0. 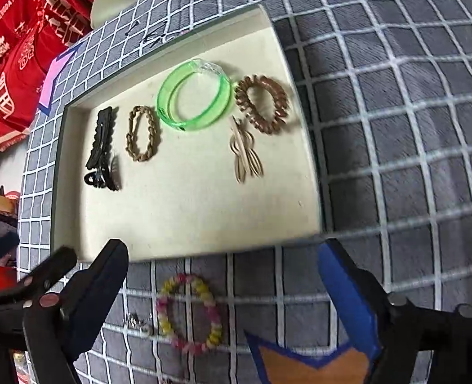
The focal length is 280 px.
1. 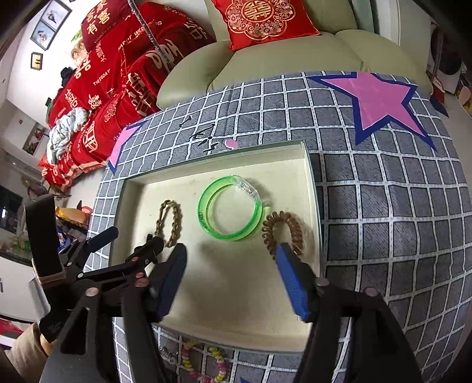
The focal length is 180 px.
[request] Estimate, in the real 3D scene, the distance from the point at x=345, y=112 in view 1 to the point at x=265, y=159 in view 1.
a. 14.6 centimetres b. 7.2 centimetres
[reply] a
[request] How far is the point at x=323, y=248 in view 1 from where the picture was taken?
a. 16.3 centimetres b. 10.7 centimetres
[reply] a
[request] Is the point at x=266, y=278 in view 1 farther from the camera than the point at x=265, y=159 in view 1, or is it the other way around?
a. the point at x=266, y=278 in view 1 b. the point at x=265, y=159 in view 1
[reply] b
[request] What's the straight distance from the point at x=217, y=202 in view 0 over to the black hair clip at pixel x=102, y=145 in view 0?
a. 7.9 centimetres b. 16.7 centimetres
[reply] b
